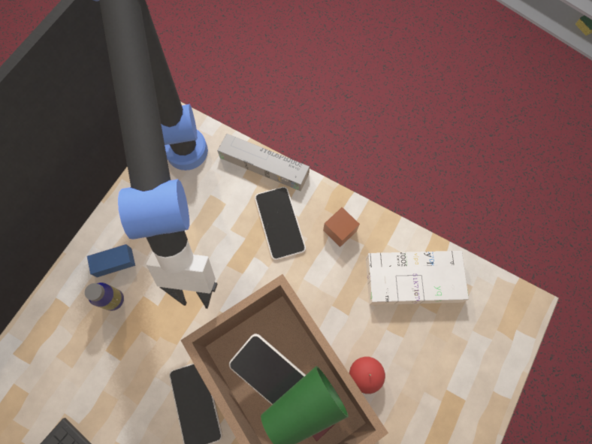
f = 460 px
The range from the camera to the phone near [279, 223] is 94 cm.
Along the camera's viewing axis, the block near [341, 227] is 89 cm out.
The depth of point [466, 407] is 84 cm.
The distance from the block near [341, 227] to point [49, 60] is 60 cm.
